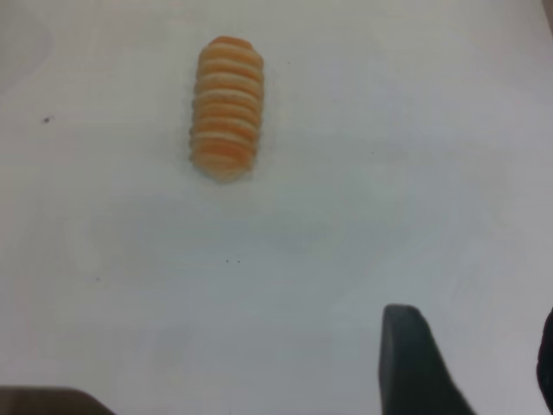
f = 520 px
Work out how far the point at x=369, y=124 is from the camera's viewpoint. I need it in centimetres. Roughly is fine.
51 centimetres or so.
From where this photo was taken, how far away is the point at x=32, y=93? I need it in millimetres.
The camera is 520 millimetres from the point at x=32, y=93.
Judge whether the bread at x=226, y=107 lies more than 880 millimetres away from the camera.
No
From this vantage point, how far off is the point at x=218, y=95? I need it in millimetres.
472 millimetres.
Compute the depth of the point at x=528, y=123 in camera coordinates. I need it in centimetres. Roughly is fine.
52 centimetres.
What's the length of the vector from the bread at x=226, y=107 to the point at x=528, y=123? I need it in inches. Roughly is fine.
12 inches
